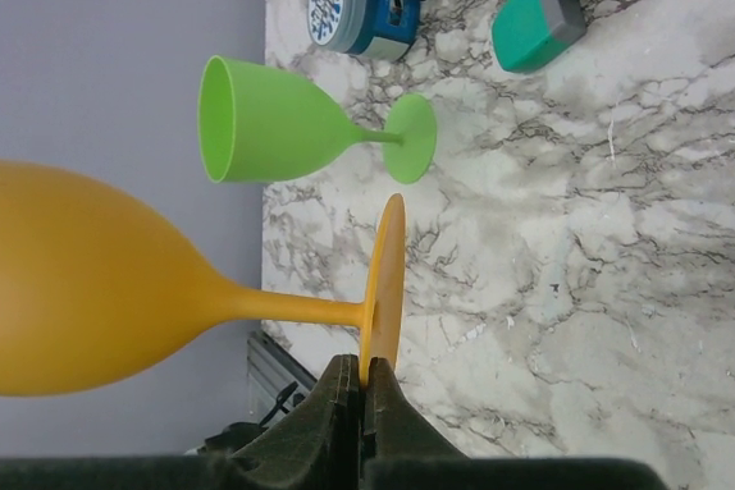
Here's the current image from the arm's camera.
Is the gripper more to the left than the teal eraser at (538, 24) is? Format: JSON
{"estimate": true}

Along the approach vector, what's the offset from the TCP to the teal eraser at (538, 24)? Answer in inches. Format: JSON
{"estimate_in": 9.0}

